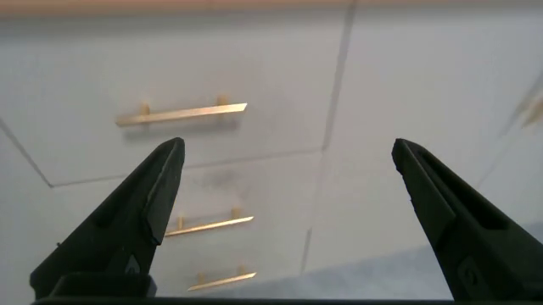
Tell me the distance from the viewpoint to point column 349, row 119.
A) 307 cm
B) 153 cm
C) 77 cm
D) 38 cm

D

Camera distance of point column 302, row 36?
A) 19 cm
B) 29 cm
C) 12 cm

B

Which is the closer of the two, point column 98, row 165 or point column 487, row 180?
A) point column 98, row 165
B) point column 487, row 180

A

